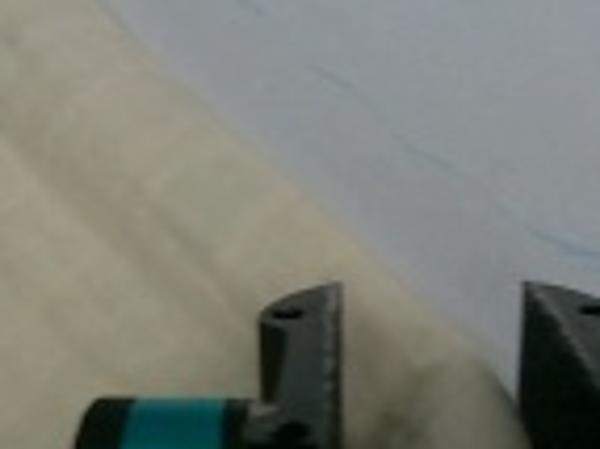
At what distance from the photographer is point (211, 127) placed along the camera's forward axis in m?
0.12

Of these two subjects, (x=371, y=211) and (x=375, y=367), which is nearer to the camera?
(x=375, y=367)

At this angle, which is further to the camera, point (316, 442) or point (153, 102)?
point (153, 102)

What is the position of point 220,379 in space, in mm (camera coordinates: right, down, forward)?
(-8, 17, 96)

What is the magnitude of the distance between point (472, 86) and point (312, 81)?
2.3 centimetres

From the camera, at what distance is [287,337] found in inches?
3.36

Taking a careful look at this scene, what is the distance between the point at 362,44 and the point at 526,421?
6.9cm

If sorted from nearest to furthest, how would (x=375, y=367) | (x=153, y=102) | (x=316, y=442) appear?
(x=316, y=442)
(x=375, y=367)
(x=153, y=102)

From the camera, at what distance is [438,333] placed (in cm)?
9.5

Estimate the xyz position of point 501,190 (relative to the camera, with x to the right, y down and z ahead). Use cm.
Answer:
(2.7, -0.4, 12.4)

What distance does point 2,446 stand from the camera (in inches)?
3.74

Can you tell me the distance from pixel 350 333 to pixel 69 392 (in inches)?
1.20

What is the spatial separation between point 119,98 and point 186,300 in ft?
0.11

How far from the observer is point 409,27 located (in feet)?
0.46

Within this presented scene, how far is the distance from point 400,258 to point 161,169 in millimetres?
33

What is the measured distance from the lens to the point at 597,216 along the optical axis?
0.398ft

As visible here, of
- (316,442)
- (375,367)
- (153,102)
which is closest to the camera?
(316,442)

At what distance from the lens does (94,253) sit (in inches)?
4.13

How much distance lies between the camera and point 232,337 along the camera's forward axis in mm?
98

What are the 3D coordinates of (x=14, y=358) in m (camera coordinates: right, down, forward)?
(-0.031, 0.015, 0.100)

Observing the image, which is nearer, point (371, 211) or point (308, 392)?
point (308, 392)

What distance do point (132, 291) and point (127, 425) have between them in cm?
2.7

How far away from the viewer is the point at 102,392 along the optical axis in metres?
0.10
